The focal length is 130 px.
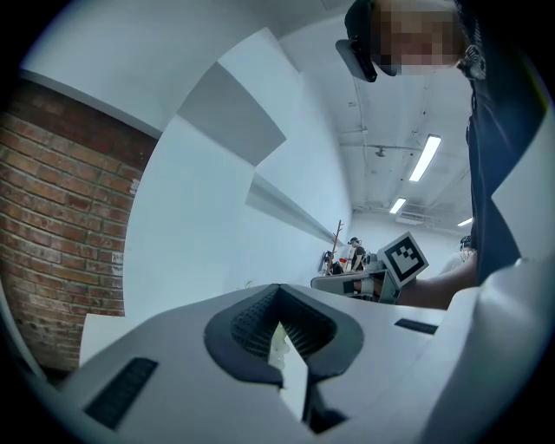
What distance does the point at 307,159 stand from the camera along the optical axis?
1132mm

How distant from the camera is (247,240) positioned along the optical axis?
90.0 centimetres

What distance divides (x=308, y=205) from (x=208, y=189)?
99.7cm

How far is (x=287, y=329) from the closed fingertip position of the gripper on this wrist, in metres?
0.041

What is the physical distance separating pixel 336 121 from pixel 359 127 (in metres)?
0.369

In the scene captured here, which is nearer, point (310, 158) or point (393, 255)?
point (393, 255)

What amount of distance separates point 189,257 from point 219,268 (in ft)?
0.509

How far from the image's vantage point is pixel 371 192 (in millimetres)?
3418

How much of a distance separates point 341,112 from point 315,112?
0.729 metres

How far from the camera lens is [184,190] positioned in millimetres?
381

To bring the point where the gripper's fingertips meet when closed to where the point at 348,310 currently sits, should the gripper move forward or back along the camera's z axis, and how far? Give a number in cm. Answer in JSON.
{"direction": "back", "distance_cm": 4.6}

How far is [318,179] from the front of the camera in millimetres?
1414

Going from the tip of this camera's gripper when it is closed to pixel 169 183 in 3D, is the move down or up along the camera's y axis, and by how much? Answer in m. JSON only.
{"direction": "up", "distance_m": 0.178}

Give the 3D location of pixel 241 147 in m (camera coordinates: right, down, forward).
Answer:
(-0.159, -0.316, 0.499)

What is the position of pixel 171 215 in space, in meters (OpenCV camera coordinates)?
(-0.355, -0.022, 0.359)

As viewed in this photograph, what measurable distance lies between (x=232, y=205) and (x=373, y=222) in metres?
5.478

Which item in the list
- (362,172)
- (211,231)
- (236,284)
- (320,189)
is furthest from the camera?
(362,172)

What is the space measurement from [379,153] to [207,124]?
8.136 feet

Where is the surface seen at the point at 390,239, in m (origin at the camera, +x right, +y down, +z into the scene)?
(4.094, 0.649, 3.900)

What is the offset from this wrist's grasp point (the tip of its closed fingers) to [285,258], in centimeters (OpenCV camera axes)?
(6.5, 34.0, 124.9)

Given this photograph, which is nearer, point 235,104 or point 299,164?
point 235,104

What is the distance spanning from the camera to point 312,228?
187.5 centimetres

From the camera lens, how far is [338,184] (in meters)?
2.223

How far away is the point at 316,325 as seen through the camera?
0.066 m

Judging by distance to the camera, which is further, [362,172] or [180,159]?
[362,172]

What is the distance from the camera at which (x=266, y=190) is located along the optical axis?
0.909 meters

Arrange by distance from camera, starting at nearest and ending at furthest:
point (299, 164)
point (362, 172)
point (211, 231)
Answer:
point (211, 231) → point (299, 164) → point (362, 172)
